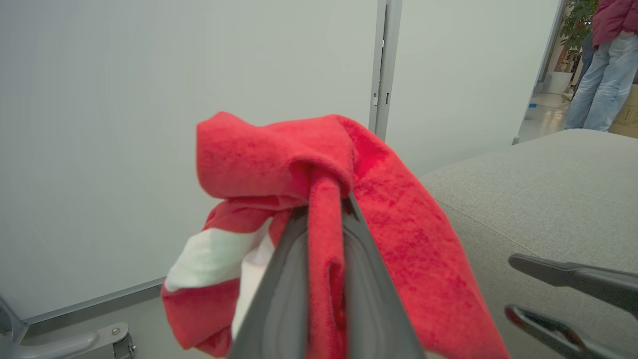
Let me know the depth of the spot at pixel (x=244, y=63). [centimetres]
52 centimetres
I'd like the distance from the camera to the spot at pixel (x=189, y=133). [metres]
0.52 metres
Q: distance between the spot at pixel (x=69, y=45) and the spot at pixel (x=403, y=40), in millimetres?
750 millimetres
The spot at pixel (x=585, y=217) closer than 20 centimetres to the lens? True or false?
false
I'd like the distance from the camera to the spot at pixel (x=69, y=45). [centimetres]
38 centimetres
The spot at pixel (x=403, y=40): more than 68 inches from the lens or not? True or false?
false
